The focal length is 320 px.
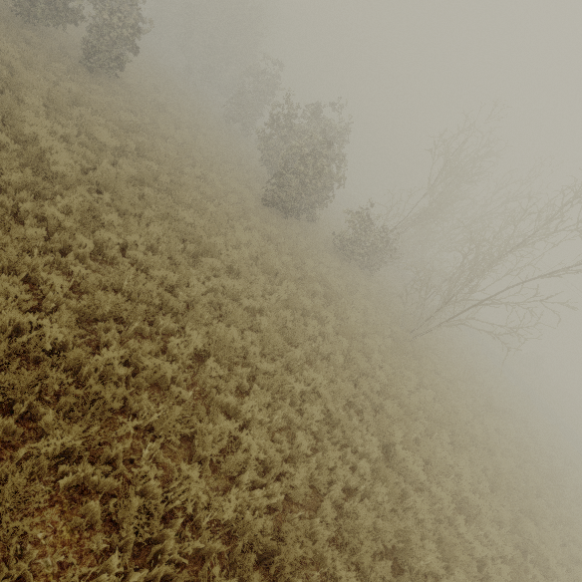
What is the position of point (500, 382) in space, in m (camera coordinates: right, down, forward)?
(15.66, 6.80, 23.67)

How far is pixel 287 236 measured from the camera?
16813 mm

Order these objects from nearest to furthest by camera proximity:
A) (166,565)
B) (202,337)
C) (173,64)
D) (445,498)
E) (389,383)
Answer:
1. (166,565)
2. (202,337)
3. (445,498)
4. (389,383)
5. (173,64)

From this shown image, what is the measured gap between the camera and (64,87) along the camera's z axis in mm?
12235

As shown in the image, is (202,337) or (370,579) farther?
(202,337)

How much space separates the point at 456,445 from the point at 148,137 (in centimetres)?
1722

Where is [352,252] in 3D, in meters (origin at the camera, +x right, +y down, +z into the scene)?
(3.87, -2.42, 20.01)

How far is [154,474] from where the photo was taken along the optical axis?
15.0 feet

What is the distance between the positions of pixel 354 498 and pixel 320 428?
58.6 inches

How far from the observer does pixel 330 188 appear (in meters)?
19.9

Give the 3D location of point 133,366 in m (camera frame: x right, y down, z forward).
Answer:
(-2.74, 1.30, 5.57)

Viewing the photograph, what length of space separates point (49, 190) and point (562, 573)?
53.2 feet

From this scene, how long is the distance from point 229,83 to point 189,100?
542 inches

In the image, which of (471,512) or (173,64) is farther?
(173,64)

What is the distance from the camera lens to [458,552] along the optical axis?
6464 millimetres

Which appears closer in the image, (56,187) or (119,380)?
(119,380)

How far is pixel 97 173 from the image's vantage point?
8.87 m

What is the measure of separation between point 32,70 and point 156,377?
13.2 metres

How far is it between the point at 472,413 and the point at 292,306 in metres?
10.6

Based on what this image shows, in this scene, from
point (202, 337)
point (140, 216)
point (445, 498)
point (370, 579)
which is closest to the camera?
point (370, 579)

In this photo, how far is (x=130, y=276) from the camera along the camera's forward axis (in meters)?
6.39

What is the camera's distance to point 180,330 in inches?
269
